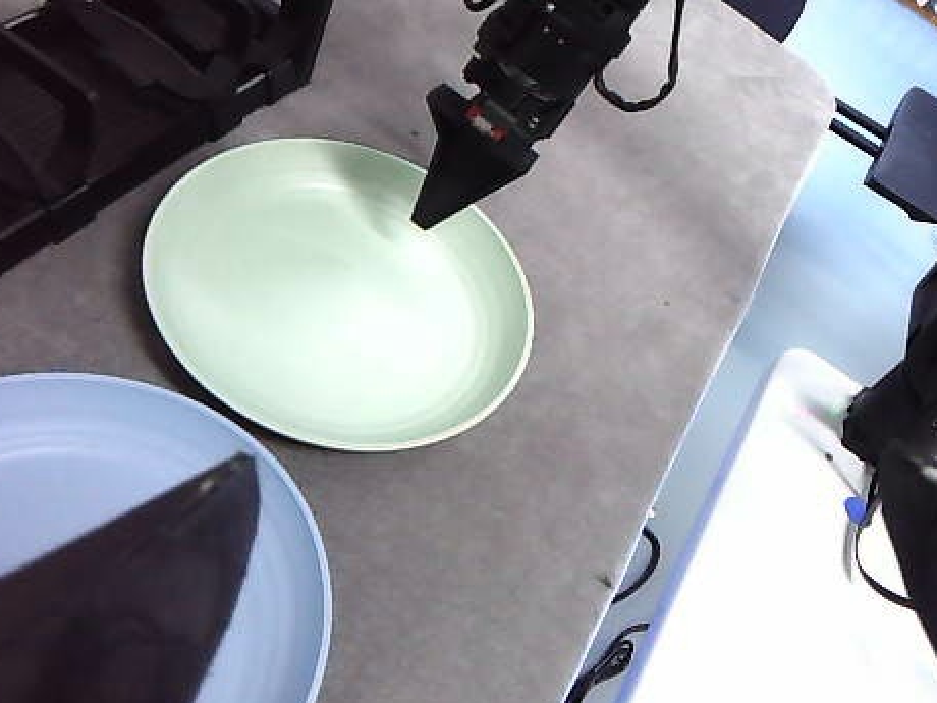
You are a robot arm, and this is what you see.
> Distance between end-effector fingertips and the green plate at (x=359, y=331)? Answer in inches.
14.7 in.
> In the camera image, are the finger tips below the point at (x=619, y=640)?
No.
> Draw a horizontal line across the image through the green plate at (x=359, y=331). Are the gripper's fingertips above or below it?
Below.
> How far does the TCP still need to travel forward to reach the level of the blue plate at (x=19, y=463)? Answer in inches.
8.3 in.
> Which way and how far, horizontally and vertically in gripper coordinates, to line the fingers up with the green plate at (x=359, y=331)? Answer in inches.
Left by 4.4 in, down by 4.6 in.
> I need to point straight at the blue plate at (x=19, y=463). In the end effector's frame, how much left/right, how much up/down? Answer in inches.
Left by 8.7 in, down by 4.9 in.
